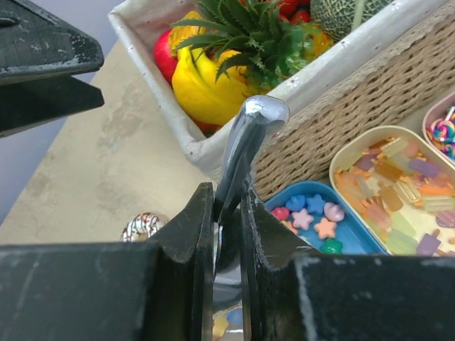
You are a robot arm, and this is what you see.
> I'm curious how wide the pink star candy at (326, 227) is.
0.8 inches.
> Guess how far the pineapple at (274, 49) is from the lens.
10.8 inches.
> Work out how far the pink tray at (444, 104) is from the camera's viewpoint.
13.1 inches.
> Compute the depth of the blue tray at (353, 234) in camera coordinates.
13.2 inches.
